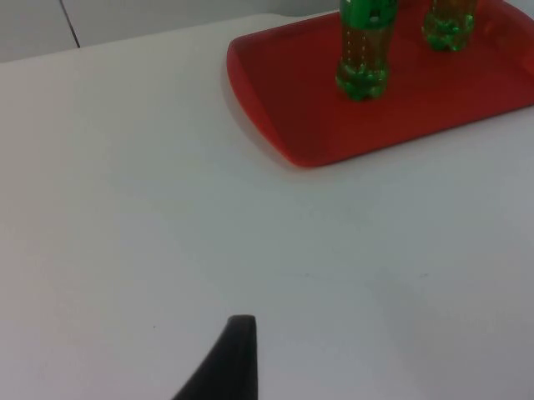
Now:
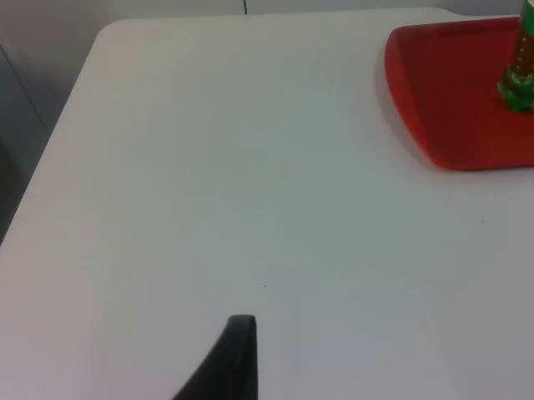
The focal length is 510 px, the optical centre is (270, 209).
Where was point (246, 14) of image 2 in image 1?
[80, 47]
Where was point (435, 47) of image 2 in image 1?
[272, 53]
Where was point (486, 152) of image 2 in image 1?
[339, 143]
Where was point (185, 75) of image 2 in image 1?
[22, 123]
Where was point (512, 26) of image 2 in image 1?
[337, 21]
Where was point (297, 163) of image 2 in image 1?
[163, 192]
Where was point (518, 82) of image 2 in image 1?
[353, 73]
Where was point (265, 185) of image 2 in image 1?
[134, 222]
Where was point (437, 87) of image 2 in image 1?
[282, 90]
